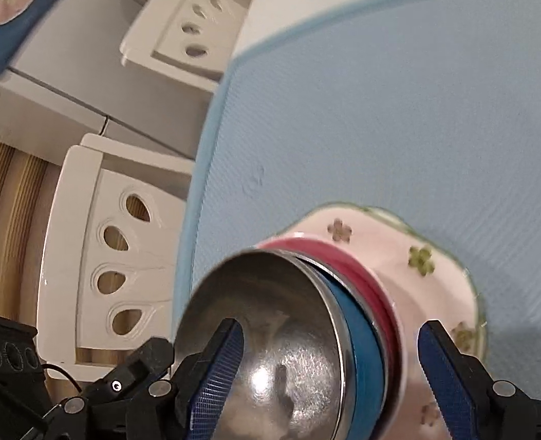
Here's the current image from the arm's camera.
Does the camera see the spot at (492,87) from a shorter distance than the spot at (99,225)? Answer in JSON.
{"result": true}
Guess how far the steel bowl at (266,372) is from the lens. (in metres) Answer in JSON.
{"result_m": 0.127}
